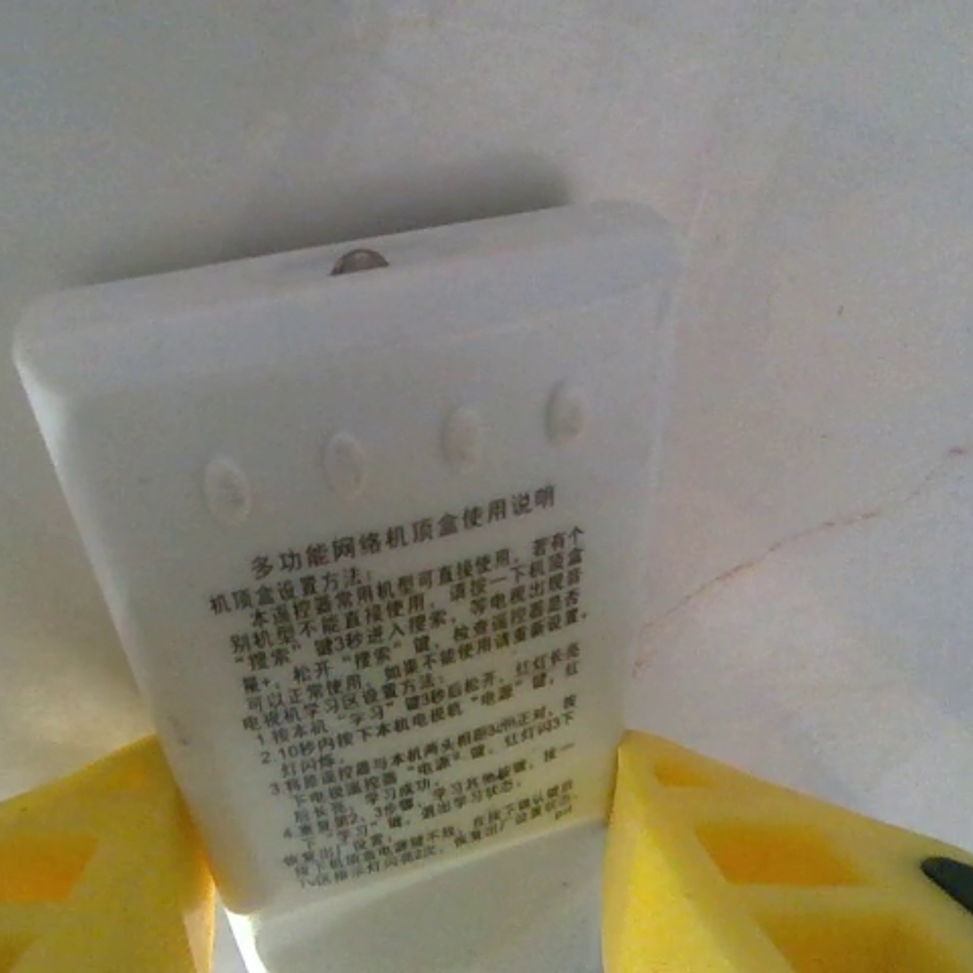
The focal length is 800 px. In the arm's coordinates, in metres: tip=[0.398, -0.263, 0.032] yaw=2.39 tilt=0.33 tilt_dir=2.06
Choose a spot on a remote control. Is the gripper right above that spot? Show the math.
Remote control: at (351, 487)
Spot straight below the gripper: (405, 782)
Gap right in the picture ≈ -0.007 m
Gap up in the picture ≈ 0.047 m
Picture right, in the arm's axes = (cos(yaw), sin(yaw)) = (cos(2.39), sin(2.39)) = (-0.731, 0.683)
Picture up, in the arm's axes = (-sin(yaw), cos(yaw)) = (-0.683, -0.731)
Move = gap right × picture right + gap up × picture up = -0.007 × (-0.731, 0.683) + 0.047 × (-0.683, -0.731) = (-0.027, -0.039) m
Goal = tip + move = (0.398, -0.263) + (-0.027, -0.039) = (0.371, -0.302) m
Length of the move = √((-0.027)² + (-0.039)²) = 0.047 m
Lined up (within 0.02 m)? 0.047 ≥ 0.02, so no
